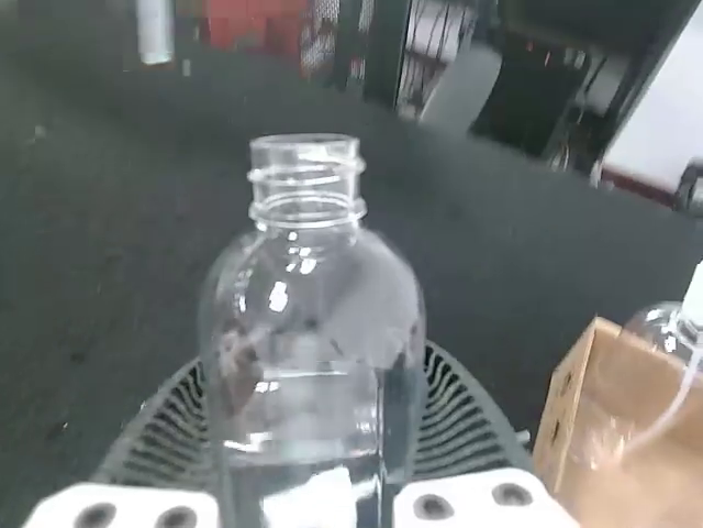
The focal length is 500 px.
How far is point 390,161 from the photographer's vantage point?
0.386 metres

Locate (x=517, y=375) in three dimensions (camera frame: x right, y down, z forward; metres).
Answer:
(0.092, 0.062, 0.268)

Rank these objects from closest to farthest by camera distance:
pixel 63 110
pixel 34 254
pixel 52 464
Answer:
1. pixel 52 464
2. pixel 34 254
3. pixel 63 110

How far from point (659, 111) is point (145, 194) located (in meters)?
1.753

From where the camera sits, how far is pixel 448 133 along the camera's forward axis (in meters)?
0.419

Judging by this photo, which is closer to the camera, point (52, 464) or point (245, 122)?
point (52, 464)

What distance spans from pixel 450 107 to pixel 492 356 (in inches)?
18.62

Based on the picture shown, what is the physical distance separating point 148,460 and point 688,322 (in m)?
0.195

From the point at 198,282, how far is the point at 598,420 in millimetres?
229

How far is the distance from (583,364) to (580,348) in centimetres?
1.8

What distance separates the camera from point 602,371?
248mm

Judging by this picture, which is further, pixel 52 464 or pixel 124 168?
pixel 124 168

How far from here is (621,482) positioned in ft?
0.790

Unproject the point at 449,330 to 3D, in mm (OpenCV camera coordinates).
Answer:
(59, 41, 283)

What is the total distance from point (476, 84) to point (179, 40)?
16.65 inches

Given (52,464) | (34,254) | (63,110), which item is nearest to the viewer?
(52,464)

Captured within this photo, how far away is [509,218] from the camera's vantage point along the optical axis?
35.4cm

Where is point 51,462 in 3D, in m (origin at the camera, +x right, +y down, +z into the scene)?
(-0.130, 0.090, 0.221)

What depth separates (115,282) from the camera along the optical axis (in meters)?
0.285

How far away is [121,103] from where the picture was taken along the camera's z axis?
0.399 m

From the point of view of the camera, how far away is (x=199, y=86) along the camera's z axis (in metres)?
0.429

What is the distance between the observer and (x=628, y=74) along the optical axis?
1593 mm
